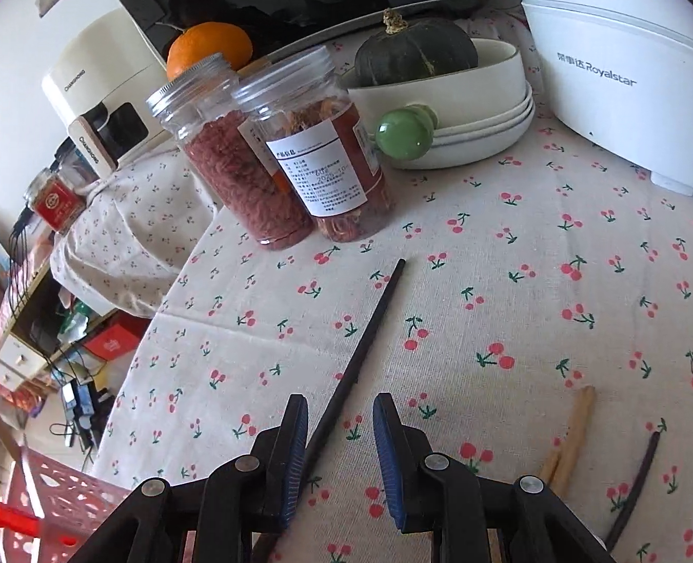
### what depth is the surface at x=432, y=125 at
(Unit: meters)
0.15

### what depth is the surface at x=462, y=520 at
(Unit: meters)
0.05

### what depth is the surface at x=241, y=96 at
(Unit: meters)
0.14

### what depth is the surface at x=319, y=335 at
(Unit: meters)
0.17

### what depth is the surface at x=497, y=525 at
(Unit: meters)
0.06

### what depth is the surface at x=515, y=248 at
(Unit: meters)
0.15

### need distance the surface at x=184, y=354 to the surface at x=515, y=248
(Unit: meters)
0.23

